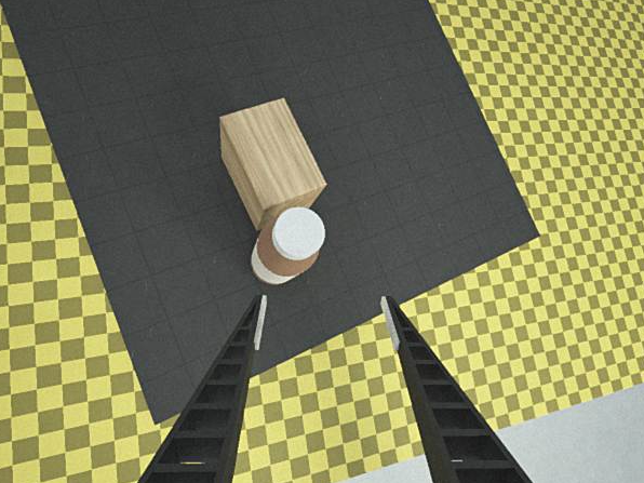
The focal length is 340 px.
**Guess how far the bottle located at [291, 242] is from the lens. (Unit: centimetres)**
19.9 cm.

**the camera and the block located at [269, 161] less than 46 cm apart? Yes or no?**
Yes.

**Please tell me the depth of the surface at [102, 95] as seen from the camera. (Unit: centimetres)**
30.9 cm.

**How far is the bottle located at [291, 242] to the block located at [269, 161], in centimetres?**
9.0 cm.

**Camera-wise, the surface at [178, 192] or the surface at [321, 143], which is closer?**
The surface at [178, 192].

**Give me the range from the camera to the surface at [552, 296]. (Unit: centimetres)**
39.7 cm.

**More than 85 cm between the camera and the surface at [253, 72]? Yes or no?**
No.

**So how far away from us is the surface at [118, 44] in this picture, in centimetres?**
32.2 cm.

